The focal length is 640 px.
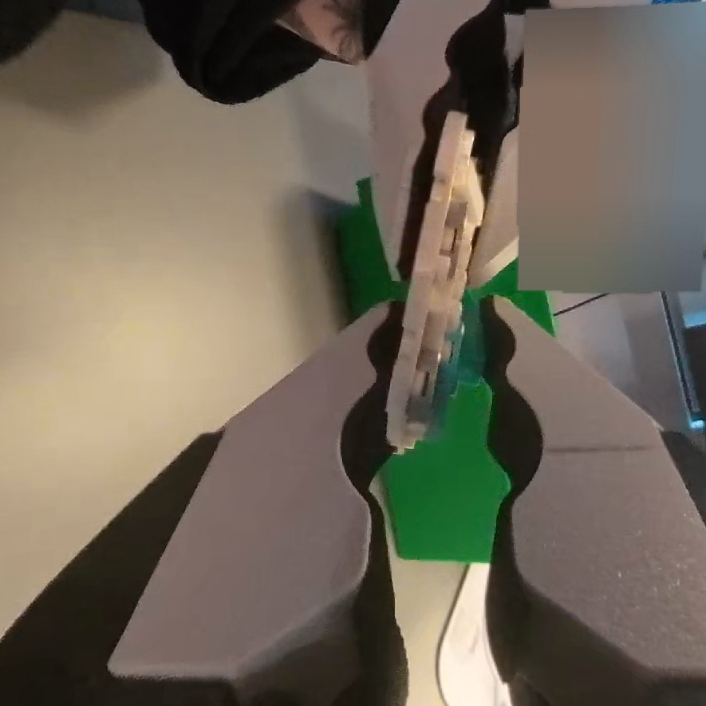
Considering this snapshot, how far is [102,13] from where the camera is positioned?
1.173 feet

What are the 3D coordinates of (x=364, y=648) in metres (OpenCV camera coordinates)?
(0.002, 0.034, 0.074)

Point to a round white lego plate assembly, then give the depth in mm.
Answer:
(445, 211), 110 mm

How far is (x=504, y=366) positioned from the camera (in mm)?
108

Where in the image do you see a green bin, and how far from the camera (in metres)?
[445,500], 0.447 metres

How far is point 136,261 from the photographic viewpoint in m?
0.337

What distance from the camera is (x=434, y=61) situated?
0.492ft

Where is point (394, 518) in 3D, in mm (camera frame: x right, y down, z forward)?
(36, 124, 478)

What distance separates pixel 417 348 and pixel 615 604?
5.1cm

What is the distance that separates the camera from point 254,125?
0.441 meters

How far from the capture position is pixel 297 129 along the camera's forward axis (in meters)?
0.484

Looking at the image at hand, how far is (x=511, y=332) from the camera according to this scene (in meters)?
0.115

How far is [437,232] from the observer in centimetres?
10.7
